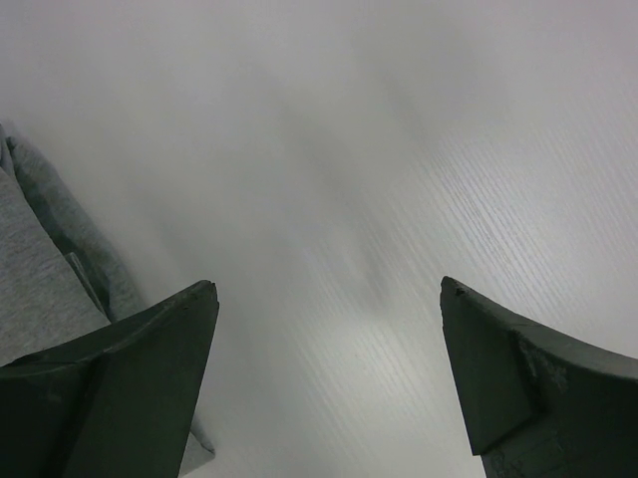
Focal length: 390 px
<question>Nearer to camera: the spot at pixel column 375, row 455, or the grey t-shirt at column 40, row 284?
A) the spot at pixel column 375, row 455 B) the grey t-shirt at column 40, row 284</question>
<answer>B)</answer>
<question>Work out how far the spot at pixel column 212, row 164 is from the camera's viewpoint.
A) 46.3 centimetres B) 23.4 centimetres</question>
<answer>B)</answer>
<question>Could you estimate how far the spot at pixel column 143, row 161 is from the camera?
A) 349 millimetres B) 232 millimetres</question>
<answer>B)</answer>
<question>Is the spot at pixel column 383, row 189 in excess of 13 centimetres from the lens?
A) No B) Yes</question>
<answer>B)</answer>
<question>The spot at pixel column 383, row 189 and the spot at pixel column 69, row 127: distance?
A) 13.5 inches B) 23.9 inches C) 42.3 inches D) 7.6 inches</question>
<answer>D)</answer>
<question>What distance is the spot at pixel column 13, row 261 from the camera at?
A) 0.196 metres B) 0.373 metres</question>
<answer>A)</answer>
